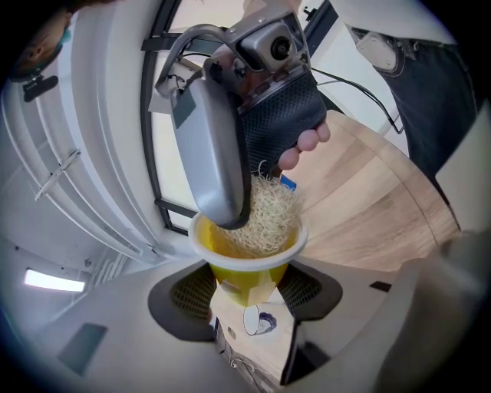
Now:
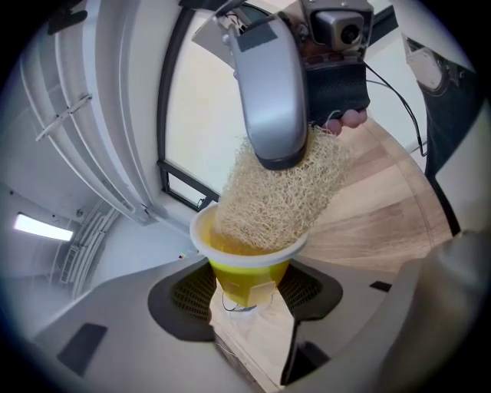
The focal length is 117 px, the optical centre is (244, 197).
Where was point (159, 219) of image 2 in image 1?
[168, 256]
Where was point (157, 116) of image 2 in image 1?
[146, 159]
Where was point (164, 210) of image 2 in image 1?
[171, 247]
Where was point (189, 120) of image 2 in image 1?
[177, 157]
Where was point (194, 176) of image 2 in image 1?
[193, 208]
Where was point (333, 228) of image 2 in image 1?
[331, 235]
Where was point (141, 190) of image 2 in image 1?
[145, 231]
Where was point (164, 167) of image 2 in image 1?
[163, 205]
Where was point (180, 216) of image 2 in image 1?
[188, 249]
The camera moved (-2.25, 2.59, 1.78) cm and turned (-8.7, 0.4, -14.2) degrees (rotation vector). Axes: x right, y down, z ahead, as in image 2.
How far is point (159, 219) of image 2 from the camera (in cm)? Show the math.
Match in image 1: (168, 256)
Lens distortion: too large to triangulate
Estimated depth ≈ 236.9 cm
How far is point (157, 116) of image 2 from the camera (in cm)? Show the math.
Match in image 1: (146, 159)
Lens distortion: too large to triangulate
Estimated depth ≈ 81.1 cm
